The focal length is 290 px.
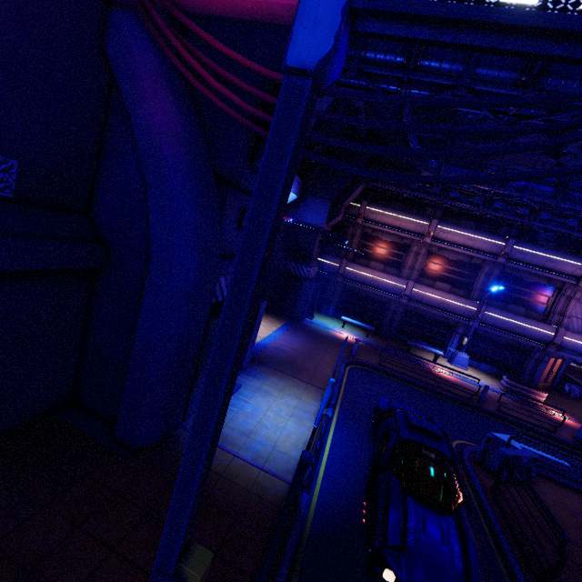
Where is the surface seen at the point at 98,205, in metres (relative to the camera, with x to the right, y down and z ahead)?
(-4.13, -1.83, 6.25)

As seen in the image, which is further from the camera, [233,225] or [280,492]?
[233,225]

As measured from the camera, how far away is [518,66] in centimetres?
621

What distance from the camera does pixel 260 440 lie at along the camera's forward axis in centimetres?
768

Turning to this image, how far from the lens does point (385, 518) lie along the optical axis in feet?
17.8

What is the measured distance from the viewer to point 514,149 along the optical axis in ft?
11.7

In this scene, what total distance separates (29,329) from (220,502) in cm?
495

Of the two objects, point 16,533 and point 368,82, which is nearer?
point 16,533

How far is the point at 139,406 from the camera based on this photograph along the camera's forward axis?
6.07 metres

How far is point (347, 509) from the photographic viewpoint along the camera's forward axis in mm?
6648

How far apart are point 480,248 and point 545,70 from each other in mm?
16240

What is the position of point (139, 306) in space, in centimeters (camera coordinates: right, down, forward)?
(-323, 32, 621)

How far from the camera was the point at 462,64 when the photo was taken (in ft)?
21.4

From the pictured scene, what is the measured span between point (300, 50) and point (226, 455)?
7.57 meters

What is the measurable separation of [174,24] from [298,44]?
292 inches

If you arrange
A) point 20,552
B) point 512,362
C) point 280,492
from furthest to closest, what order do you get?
1. point 512,362
2. point 280,492
3. point 20,552

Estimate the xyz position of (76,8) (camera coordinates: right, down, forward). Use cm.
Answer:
(-363, -478, 493)

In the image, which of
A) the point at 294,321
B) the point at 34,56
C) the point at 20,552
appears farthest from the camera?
the point at 294,321

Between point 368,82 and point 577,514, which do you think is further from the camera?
point 577,514

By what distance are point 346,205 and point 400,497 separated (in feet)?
58.2

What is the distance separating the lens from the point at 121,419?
624cm

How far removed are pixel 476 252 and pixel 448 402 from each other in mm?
11345

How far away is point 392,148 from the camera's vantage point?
3938 millimetres
